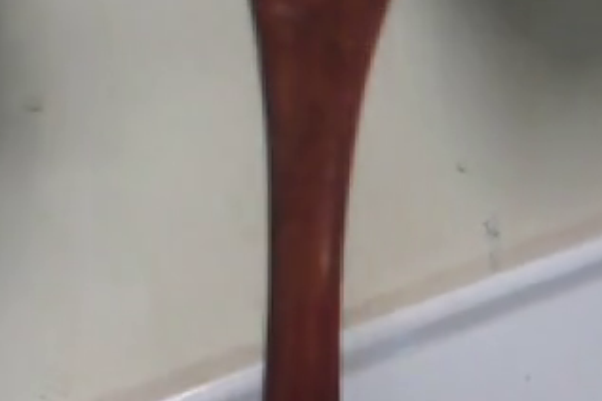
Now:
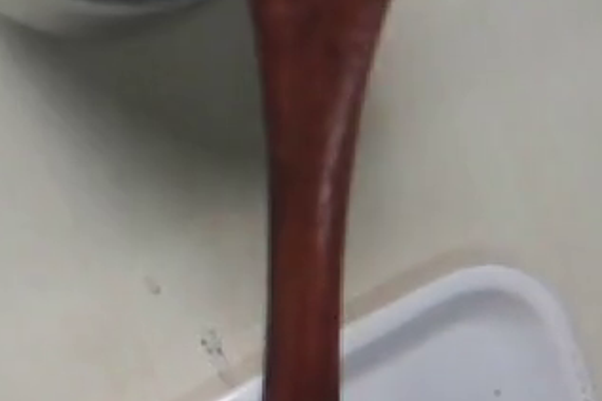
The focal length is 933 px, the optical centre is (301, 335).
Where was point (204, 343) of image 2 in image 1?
[485, 224]
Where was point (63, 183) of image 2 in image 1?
[415, 57]
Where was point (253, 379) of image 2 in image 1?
[514, 269]
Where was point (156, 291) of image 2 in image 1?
[462, 169]
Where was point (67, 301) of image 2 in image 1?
[389, 165]
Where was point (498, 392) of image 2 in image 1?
out of view
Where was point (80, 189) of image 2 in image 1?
[427, 65]
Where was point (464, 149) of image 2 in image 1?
out of view
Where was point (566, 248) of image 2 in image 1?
out of view
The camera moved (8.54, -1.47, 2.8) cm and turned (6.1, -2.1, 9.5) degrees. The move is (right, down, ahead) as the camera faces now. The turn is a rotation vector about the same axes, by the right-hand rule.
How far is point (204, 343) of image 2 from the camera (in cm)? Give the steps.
Match in image 1: (485, 224)
Lens distortion: small
With the camera's turn undone = (485, 224) rotated by (-6.1, 2.1, -9.5) degrees = (506, 291)
Shift in x = 506 - 204 = 302 px
Pixels from centre = 506 - 301 = 205 px
Depth = (focal length · move right - pixels from centre · move ahead) / shift = (933 · 8.54 - 205 · 2.8) / 302 = (7967.82 - 574) / 302 = 7393.82 / 302 = 24.5 cm
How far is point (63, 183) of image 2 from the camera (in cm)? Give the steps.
Match in image 1: (415, 57)
Lens distortion: small
With the camera's turn undone = (415, 57) rotated by (-6.1, 2.1, -9.5) degrees = (408, 144)
Shift in x = 408 - 63 = 345 px
Pixels from centre = 408 - 301 = 107 px
Depth = (focal length · move right - pixels from centre · move ahead) / shift = (933 · 8.54 - 107 · 2.8) / 345 = (7967.82 - 299.6) / 345 = 7668.22 / 345 = 22.2 cm
